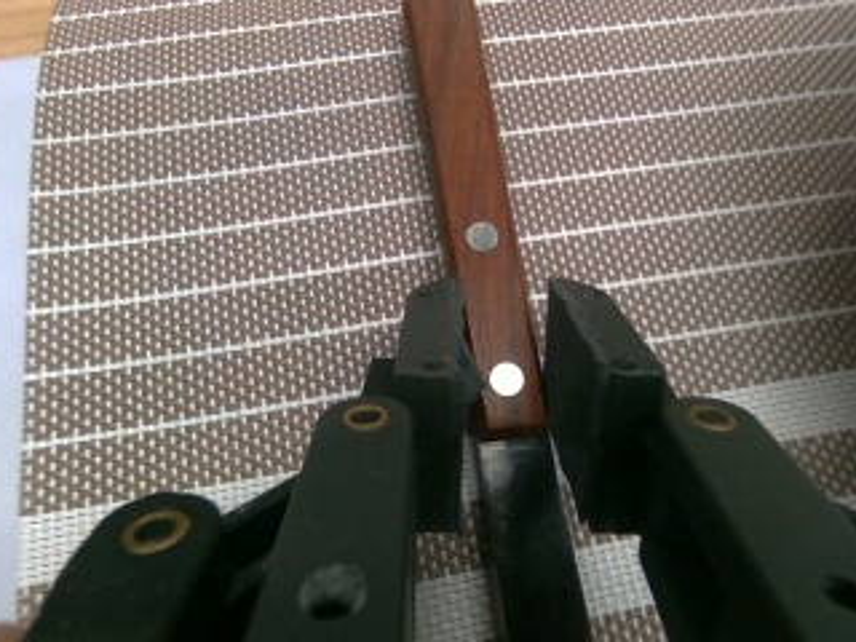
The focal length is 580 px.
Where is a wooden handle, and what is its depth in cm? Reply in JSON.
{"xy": [458, 111], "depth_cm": 10.9}
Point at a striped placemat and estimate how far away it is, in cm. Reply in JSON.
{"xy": [236, 236], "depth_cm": 12.0}
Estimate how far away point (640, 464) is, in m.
0.076
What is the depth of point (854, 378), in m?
0.113
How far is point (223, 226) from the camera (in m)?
0.121
